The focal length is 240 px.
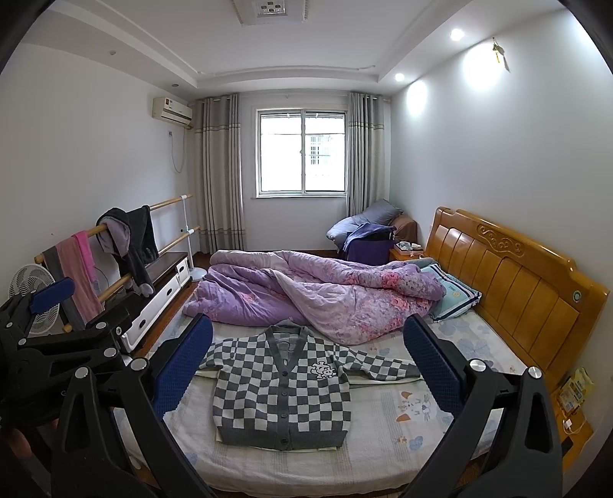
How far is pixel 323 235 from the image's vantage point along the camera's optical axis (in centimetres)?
384.2

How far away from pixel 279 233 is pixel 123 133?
8.862ft

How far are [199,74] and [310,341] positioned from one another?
10.304 ft

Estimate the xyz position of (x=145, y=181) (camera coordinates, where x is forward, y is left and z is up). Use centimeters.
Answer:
(214.2, 185.4, 82.4)

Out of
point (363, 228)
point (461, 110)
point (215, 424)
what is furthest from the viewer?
point (363, 228)

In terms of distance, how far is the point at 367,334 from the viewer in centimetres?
121.7

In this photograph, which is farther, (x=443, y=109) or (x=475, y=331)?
(x=443, y=109)

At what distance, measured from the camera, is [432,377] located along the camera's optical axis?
9.6 centimetres

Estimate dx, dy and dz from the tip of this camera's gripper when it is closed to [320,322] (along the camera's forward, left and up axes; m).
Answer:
(1.180, -0.064, -0.351)

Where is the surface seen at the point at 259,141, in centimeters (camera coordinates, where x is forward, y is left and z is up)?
(335.6, 76.9, 175.0)

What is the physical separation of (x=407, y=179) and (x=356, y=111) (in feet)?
4.529

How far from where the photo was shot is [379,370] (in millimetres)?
992

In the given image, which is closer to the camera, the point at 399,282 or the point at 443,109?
the point at 399,282

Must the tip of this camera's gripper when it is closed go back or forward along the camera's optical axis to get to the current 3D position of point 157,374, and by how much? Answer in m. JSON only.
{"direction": "back", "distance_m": 0.053}

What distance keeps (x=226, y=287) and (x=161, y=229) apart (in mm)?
1675

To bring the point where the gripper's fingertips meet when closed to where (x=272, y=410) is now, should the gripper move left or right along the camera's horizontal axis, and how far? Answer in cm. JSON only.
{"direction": "left", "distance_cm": 14.2}

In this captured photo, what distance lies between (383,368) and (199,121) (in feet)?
12.401

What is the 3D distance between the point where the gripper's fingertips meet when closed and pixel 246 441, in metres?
0.831

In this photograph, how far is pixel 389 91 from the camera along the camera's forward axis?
117.14 inches

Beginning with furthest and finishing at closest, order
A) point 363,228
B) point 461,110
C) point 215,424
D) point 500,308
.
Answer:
point 363,228
point 461,110
point 500,308
point 215,424

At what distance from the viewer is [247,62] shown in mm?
2056

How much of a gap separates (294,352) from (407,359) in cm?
58.1

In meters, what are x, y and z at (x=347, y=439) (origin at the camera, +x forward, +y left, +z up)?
(0.657, -0.139, -0.674)

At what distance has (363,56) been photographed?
2.038m

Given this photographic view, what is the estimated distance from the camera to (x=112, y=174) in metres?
1.559

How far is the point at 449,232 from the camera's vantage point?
6.156ft

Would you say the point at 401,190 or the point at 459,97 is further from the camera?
the point at 401,190
